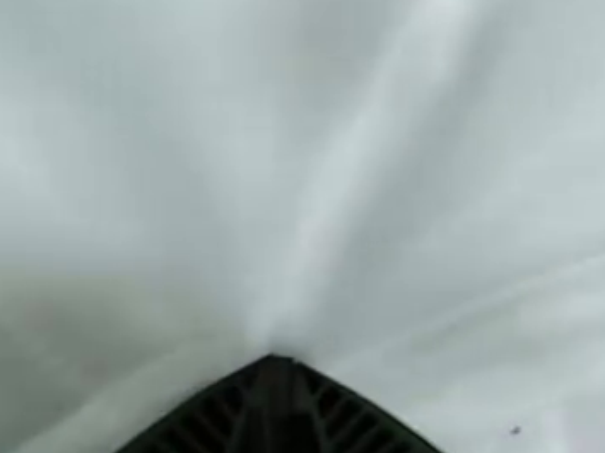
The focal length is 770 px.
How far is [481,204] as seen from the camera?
0.111 meters

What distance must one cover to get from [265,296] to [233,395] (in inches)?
0.63

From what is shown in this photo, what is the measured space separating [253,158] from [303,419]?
0.039 m

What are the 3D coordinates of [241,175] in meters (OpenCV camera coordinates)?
(-0.008, -0.007, 0.107)

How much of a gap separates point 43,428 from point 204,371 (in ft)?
0.090

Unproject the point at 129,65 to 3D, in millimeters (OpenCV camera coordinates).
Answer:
(-22, -20, 99)

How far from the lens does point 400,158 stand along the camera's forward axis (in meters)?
0.107

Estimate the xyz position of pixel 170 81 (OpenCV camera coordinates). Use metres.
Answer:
(-0.017, -0.018, 0.101)

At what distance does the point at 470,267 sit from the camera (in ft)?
0.377

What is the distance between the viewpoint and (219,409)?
112 millimetres

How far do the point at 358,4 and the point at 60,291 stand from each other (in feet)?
0.189

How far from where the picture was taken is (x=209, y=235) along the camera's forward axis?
11.0cm

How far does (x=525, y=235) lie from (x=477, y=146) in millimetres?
16

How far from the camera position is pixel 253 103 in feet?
0.337

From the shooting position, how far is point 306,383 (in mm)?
118

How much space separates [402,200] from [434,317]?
0.021 m

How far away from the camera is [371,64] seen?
0.102 metres

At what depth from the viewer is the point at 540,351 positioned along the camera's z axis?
4.74 inches
